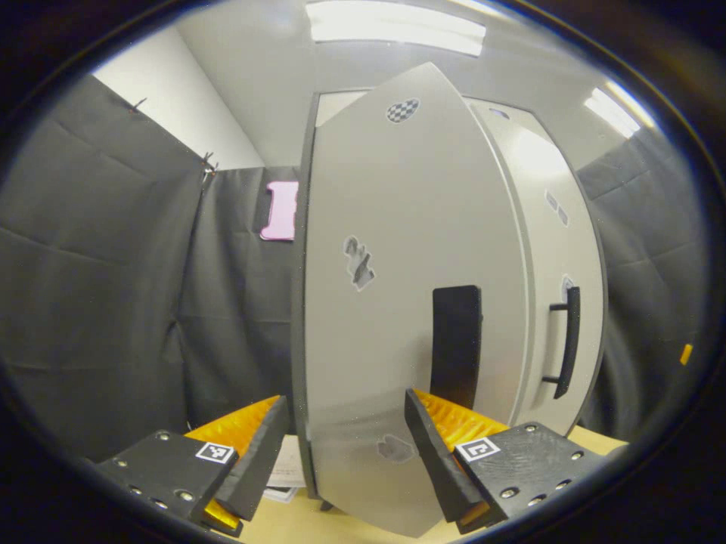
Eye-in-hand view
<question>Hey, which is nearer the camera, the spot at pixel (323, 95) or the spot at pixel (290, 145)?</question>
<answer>the spot at pixel (323, 95)</answer>
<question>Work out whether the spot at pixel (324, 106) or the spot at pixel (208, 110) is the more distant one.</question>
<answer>the spot at pixel (208, 110)</answer>
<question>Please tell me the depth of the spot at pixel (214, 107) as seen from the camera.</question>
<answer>1.181m</answer>
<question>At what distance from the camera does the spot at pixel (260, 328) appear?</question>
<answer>0.871m</answer>
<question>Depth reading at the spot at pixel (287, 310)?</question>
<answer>0.913m</answer>
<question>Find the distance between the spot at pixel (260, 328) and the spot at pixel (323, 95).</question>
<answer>0.916m</answer>
